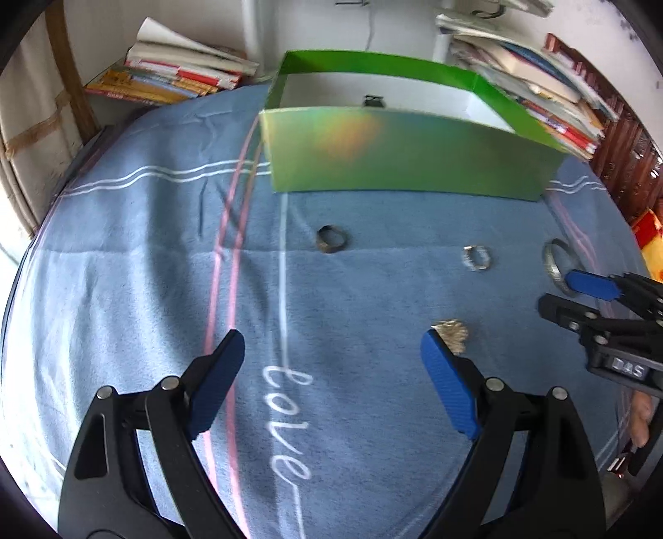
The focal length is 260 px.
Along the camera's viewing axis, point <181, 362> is 12.2 cm out.
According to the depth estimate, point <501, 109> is 22.8 cm from the camera.
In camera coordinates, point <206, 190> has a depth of 19.7 cm.
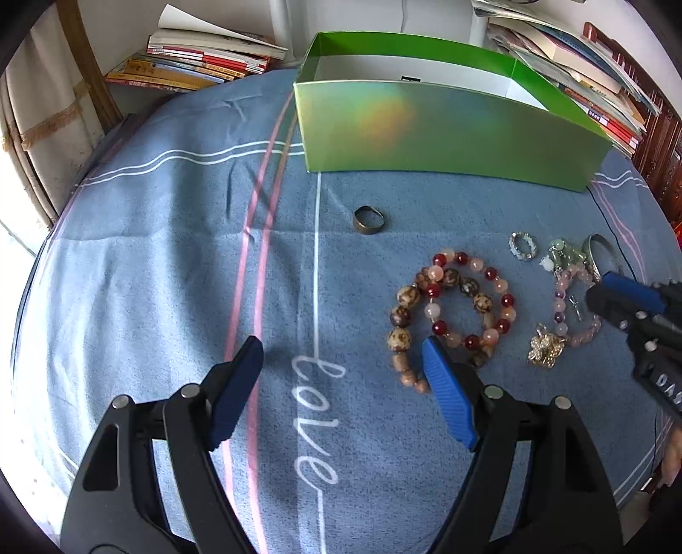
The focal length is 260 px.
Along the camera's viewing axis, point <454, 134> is 14.7 cm out.
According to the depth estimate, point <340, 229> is 15.9 cm from the camera.
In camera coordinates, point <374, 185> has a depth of 17.7 cm.
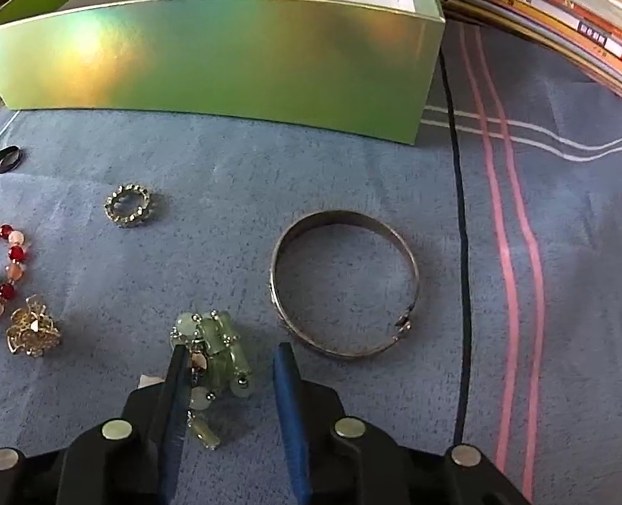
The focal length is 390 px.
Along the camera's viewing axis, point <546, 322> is 14.4 cm out.
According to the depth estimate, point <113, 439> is 6.4 cm from the camera.
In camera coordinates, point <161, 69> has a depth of 17.1 cm.
